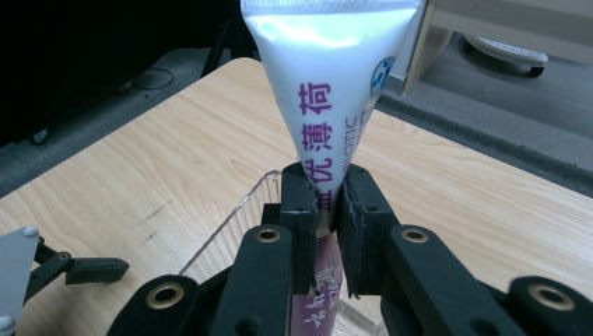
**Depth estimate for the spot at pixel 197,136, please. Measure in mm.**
380 mm

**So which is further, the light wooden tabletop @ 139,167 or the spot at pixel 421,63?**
The spot at pixel 421,63

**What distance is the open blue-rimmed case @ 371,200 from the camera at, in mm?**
Not in frame

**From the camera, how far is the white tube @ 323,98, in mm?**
72 mm

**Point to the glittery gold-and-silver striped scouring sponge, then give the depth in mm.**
Not in frame

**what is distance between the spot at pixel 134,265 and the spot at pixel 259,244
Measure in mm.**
255 mm

